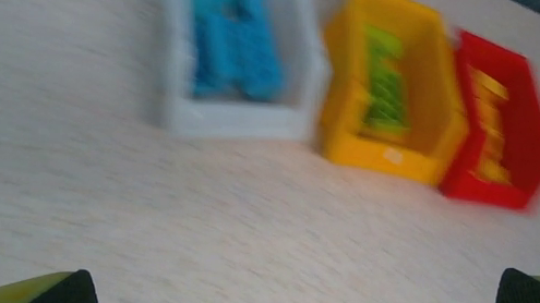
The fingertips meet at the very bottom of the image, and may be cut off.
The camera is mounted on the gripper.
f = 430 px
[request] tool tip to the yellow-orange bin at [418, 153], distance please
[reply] 0.330 m.
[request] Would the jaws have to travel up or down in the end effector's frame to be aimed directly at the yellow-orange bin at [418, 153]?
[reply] Down.
